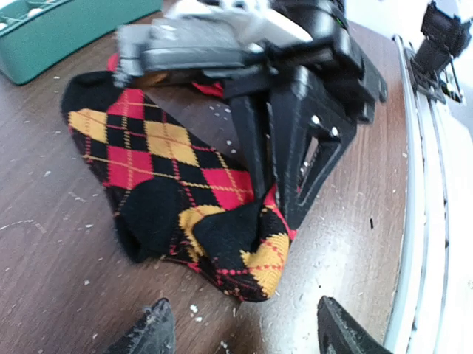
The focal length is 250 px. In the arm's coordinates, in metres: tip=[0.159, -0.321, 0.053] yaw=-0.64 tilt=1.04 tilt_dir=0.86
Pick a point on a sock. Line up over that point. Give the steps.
Sock: pixel (159, 173)
Going straight down, the gripper lands at: (236, 317)
Gap right in the picture ~ -0.058 m
Gap up in the picture ~ 0.091 m
Picture right, in the arm's axes = (cos(yaw), sin(yaw)) = (cos(-0.64), sin(-0.64)) = (0.802, -0.597)
Picture up, in the arm's axes = (-sin(yaw), cos(yaw)) = (0.597, 0.802)
Move = gap right * picture right + gap up * picture up = -0.058 * (0.802, -0.597) + 0.091 * (0.597, 0.802) = (0.008, 0.108) m
Target = tip + move = (0.159, -0.321) + (0.008, 0.108) = (0.167, -0.213) m
Distance to move = sqrt(0.008**2 + 0.108**2) = 0.108 m
Lined up before moving (within 0.02 m)? 0.108 >= 0.02, so no
